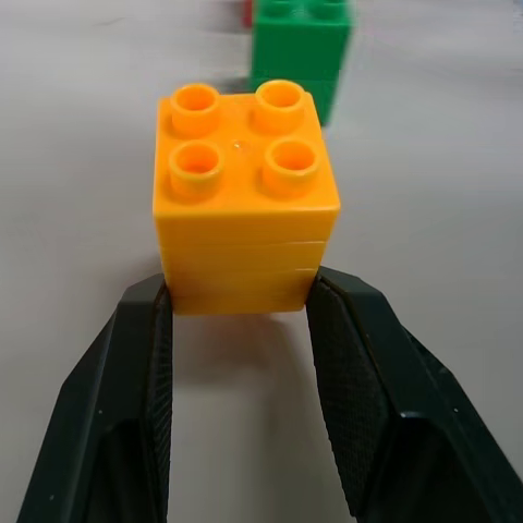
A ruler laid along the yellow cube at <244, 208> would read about 5.0 centimetres.
